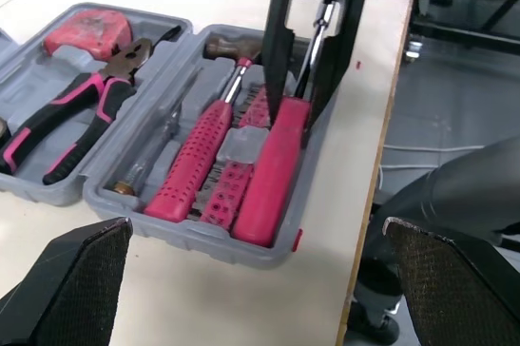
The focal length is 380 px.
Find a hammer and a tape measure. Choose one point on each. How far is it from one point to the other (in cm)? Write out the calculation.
Hammer: pixel (200, 149), depth ≈ 22.8 cm
Tape measure: pixel (90, 32), depth ≈ 30.4 cm
Gap across the image ≈ 14.3 cm
Depth gap = 30.4 − 22.8 = 7.6 cm
Distance = √(gap across the image² + depth gap²) = √(14.3² + 7.6²) = 16.2 cm
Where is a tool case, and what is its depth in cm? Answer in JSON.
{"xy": [196, 235], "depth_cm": 18.9}
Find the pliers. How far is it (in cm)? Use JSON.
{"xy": [66, 108], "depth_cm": 25.7}
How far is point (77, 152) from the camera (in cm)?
22.8
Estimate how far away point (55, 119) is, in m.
0.253
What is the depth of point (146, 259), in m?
0.202
